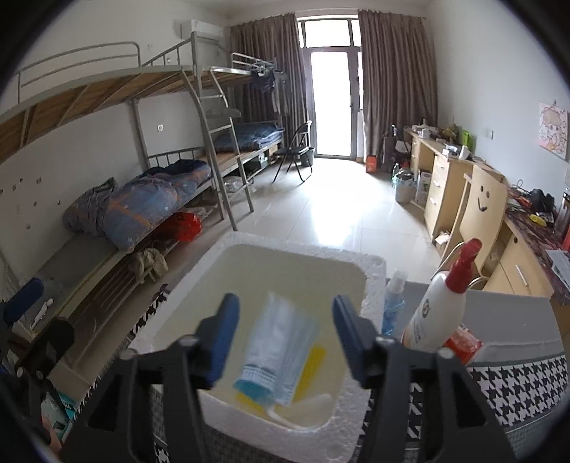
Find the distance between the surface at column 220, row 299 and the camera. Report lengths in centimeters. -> It's roughly 21.4 cm from the lens.
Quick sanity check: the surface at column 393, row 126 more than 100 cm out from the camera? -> Yes
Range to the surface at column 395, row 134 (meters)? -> Roughly 2.375 m.
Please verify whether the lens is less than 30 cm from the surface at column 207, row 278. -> Yes
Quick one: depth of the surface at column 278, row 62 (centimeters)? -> Roughly 257.4 cm.
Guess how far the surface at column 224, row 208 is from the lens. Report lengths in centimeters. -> Around 206.4 cm.
